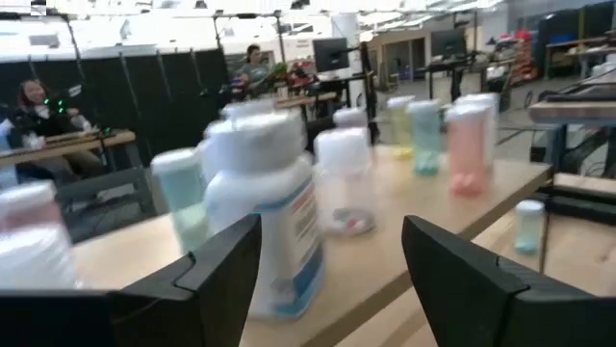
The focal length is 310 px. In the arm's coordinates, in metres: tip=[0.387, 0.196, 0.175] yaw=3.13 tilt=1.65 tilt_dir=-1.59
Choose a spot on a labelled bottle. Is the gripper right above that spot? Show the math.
Labelled bottle: at (274, 222)
Where the gripper would land: (350, 331)
Error right in the image ≈ -0.023 m
Error up in the image ≈ 0.008 m
Image right, in the arm's axes = (cos(yaw), sin(yaw)) = (cos(3.13), sin(3.13)) = (-1.000, 0.012)
Image up, in the arm's axes = (-sin(yaw), cos(yaw)) = (-0.012, -1.000)
Move = error right × image right + error up × image up = -0.023 × (-1.000, 0.012) + 0.008 × (-0.012, -1.000) = (0.023, -0.008) m
New position = tip + move = (0.387, 0.196) + (0.023, -0.008) = (0.410, 0.188) m
Distance to move = √(0.023² + (-0.008)²) = 0.024 m
Lined up (within 0.02 m)? 0.024 ≥ 0.02, so no
